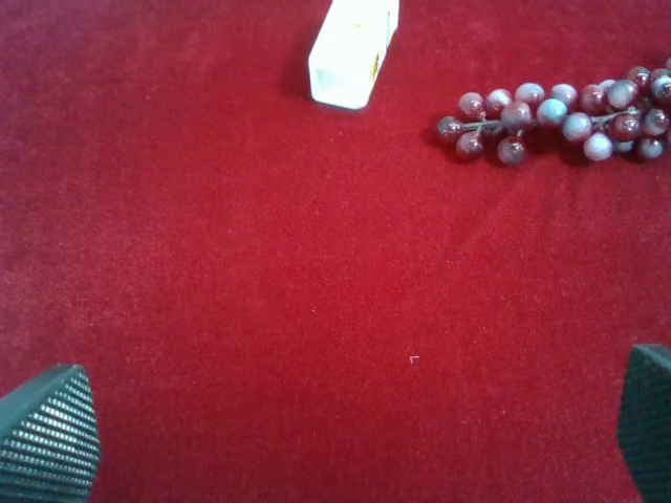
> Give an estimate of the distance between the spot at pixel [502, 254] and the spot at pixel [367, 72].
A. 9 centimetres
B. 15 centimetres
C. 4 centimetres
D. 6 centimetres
B.
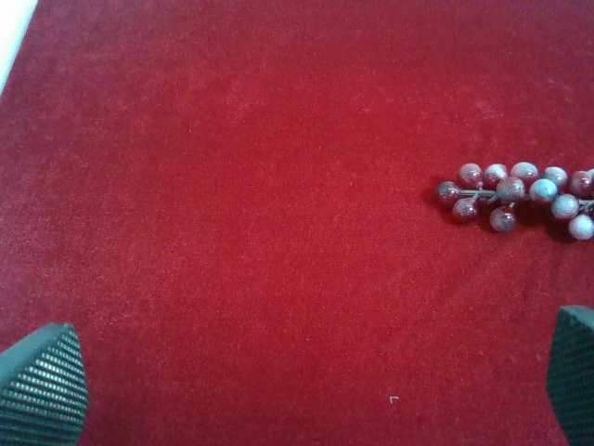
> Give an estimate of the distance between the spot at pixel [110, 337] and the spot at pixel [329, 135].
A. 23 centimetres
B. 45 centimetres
A.
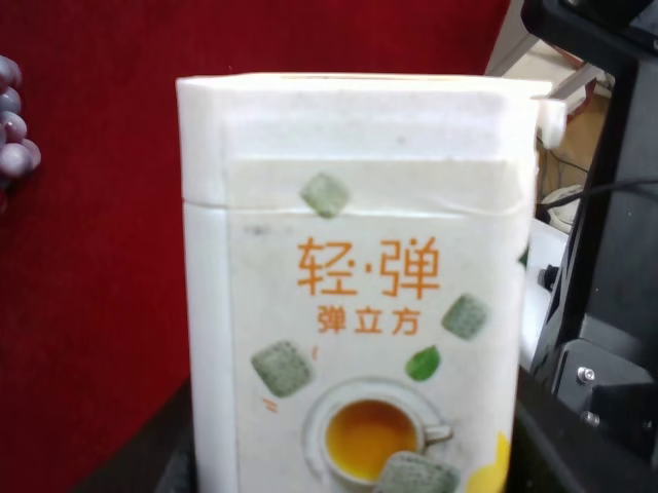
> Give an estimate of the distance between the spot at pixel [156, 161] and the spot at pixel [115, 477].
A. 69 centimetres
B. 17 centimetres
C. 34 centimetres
C.
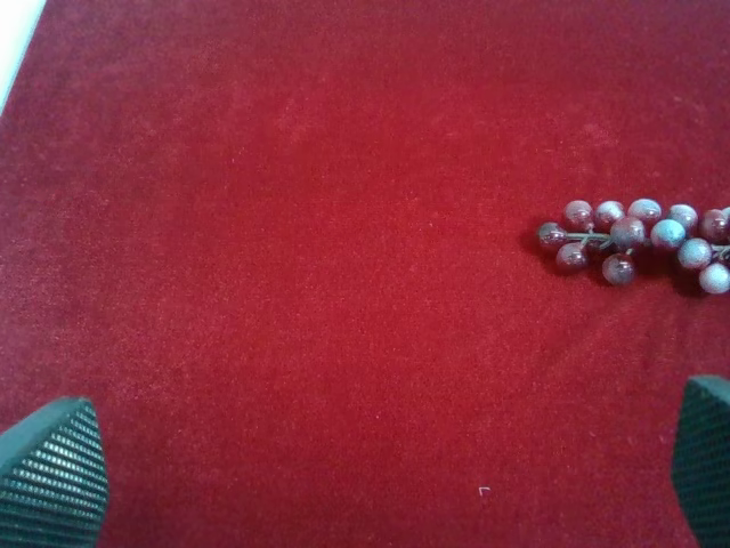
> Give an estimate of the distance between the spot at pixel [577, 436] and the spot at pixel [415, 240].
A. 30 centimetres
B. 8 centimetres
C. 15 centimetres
C.
